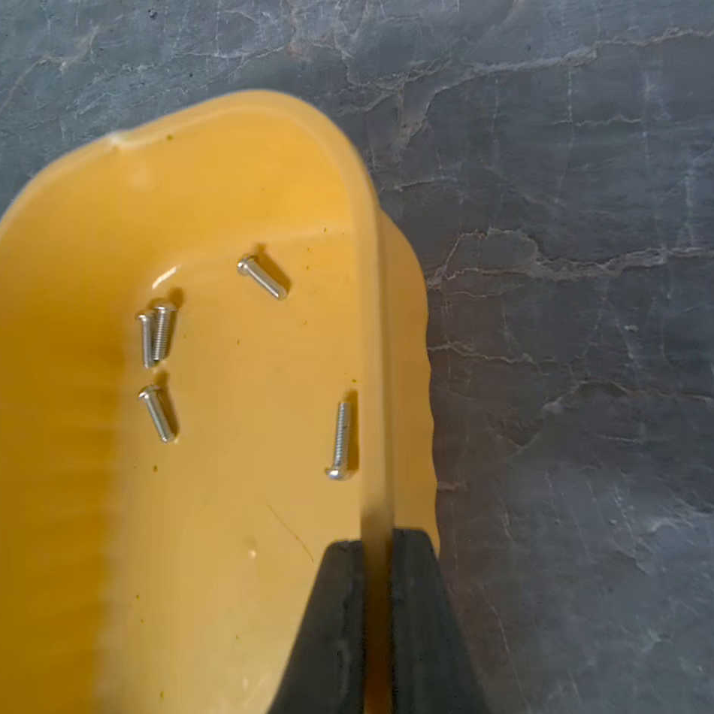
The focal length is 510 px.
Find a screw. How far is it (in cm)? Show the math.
Location: (248, 267)
Edges: (240, 259), (280, 299)
Apparent size = sqrt((280 - 240)^2 + (299 - 259)^2) = 57 px
Real size ≈ 2.4 cm
Depth = focal length * real size / apparent size = 510 * 2.4 / 57 = 21.5 cm
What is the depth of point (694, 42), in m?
0.163
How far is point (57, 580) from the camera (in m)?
0.185
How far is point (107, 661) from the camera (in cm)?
18.9
